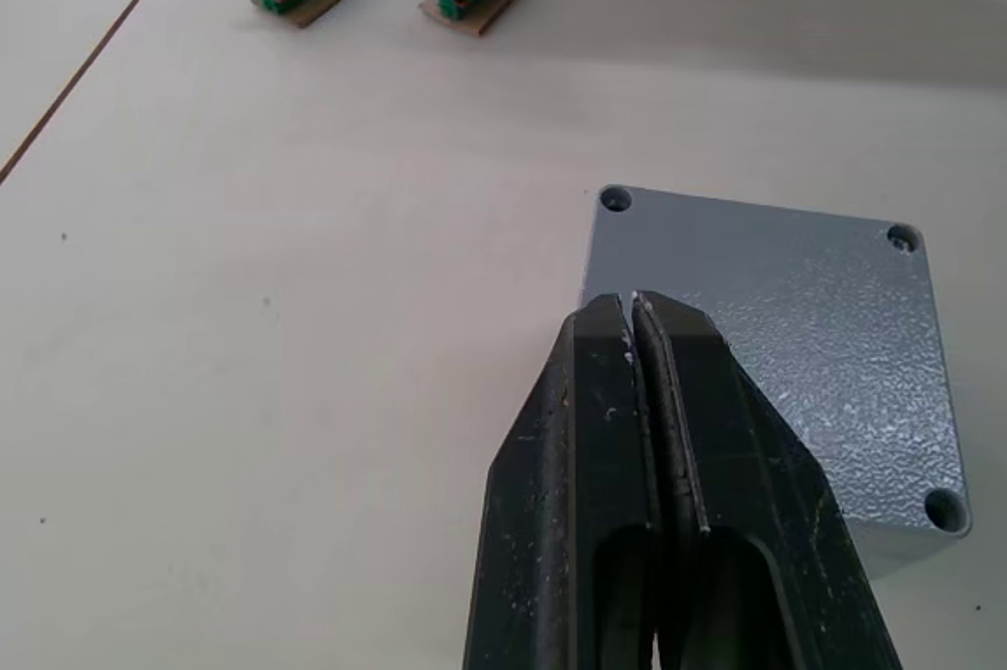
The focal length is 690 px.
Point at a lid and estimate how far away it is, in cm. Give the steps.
Pixel: (790, 306)
Edges: (677, 194), (965, 473)
Span in the image = √((965 - 677)² + (473 - 194)²) = 401 px
True span ≈ 7.9 cm
Distance from the camera = focal length × true span / span in the image = 690 × 7.9 / 401 = 13.6 cm
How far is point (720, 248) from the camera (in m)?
0.151
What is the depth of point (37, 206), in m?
0.233
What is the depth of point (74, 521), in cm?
17.5
